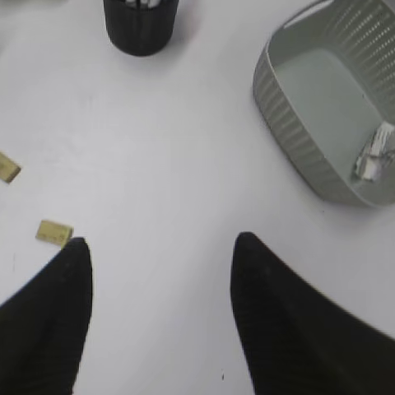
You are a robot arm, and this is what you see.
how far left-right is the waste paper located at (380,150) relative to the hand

0.246 m to the right

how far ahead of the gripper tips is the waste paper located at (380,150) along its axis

0.320 m

